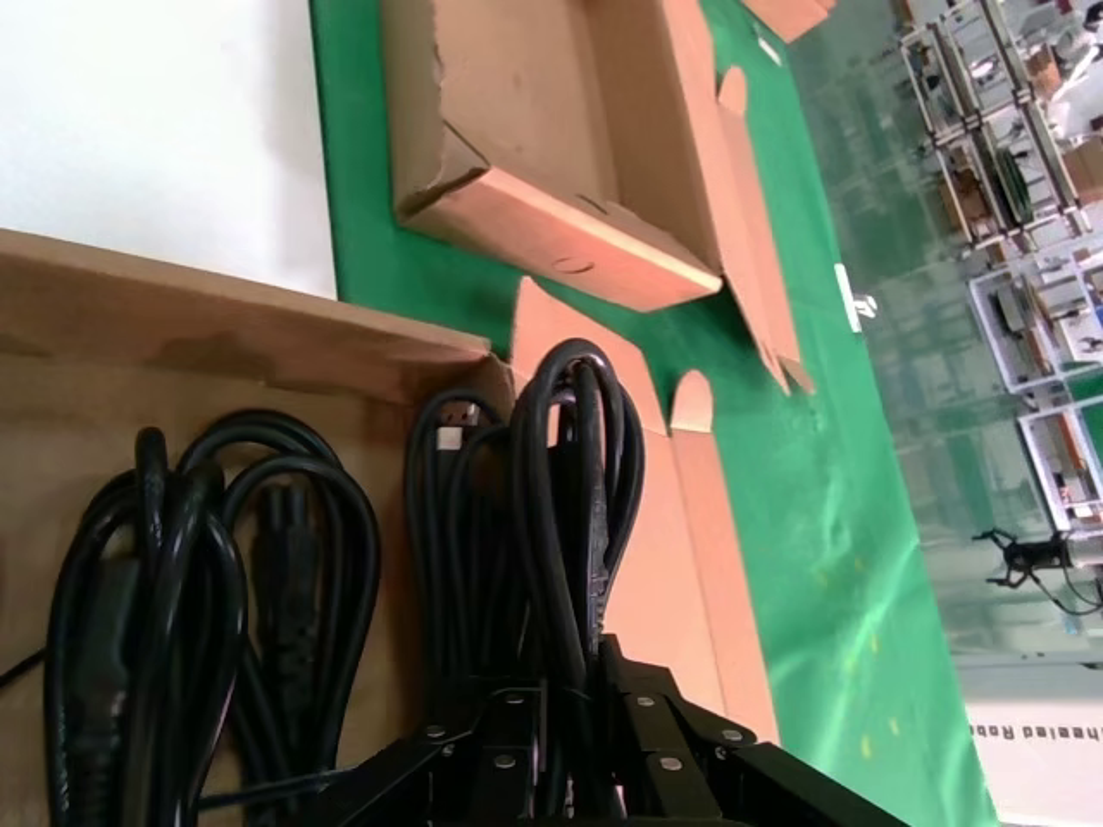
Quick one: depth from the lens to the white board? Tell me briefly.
It's about 23.0 cm away.
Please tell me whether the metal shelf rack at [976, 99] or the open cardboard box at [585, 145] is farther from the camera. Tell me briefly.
That's the metal shelf rack.
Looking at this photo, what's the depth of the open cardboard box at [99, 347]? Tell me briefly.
17.9 cm from the camera.
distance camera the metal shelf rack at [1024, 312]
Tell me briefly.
Roughly 418.1 cm.
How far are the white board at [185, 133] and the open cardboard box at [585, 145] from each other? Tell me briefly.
About 24.0 cm apart.
